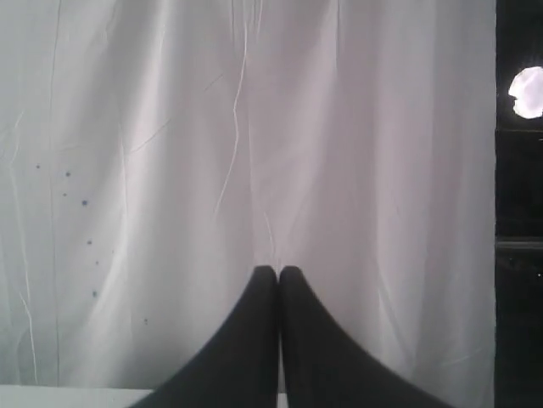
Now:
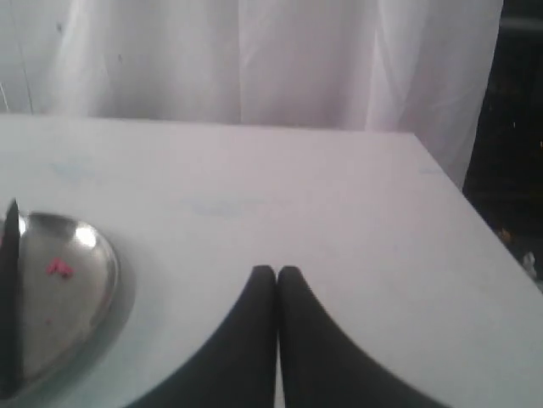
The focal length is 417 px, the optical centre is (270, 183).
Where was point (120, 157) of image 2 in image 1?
out of view
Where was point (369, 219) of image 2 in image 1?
out of view
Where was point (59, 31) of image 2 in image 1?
[94, 298]
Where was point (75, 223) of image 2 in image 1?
out of view
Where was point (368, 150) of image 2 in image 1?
out of view
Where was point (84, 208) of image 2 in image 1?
out of view
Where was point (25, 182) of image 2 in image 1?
out of view
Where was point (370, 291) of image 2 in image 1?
out of view
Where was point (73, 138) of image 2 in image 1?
out of view
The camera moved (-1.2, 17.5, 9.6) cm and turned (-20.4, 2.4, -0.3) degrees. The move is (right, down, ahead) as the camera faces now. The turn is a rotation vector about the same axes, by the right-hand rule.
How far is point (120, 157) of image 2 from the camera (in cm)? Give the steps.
Match in image 1: out of view, so can't triangulate
Depth ~ 58.4 cm
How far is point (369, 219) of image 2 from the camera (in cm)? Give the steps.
Match in image 1: out of view, so can't triangulate
Depth ~ 49.5 cm
